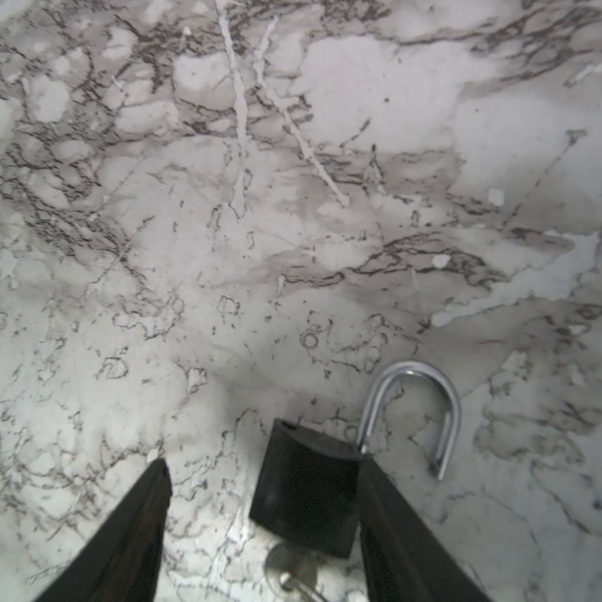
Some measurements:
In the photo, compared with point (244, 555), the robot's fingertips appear higher.
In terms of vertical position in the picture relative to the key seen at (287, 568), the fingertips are further up.
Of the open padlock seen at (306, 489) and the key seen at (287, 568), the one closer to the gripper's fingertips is the open padlock.
